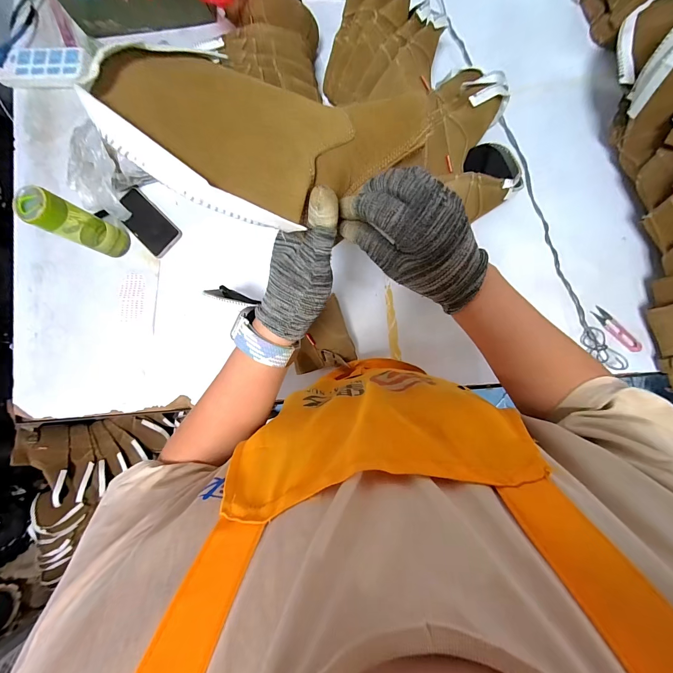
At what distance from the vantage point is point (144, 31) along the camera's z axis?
2.397ft

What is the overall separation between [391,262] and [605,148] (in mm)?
621

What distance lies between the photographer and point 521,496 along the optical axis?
18.4cm

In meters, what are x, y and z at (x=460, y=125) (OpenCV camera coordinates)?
(0.203, -0.347, 0.525)

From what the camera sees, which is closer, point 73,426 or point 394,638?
point 394,638

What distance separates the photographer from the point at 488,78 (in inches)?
20.45

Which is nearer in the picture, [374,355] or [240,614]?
[240,614]

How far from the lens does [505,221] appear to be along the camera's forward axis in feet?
2.074

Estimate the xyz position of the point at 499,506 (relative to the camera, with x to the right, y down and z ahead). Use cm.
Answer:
(9.2, 9.6, 18.1)

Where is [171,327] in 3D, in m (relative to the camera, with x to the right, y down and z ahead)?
(-0.355, -0.020, 0.689)

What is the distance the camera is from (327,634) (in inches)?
5.43

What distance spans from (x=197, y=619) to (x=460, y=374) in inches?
22.63

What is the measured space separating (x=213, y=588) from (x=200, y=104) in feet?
0.984

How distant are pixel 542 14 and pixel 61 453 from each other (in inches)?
77.56

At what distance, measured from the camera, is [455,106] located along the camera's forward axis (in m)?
0.526

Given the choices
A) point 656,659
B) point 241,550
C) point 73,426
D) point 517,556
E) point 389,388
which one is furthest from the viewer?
point 73,426

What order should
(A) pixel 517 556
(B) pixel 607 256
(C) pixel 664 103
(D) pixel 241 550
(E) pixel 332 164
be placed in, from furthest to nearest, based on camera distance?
1. (B) pixel 607 256
2. (C) pixel 664 103
3. (E) pixel 332 164
4. (D) pixel 241 550
5. (A) pixel 517 556

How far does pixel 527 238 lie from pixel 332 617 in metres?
0.674

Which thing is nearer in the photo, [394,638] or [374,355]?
[394,638]

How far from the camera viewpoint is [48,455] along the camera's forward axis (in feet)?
4.038

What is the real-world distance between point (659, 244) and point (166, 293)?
92.8 centimetres

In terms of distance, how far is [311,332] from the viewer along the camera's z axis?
53.3 cm

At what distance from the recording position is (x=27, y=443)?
119.1 cm
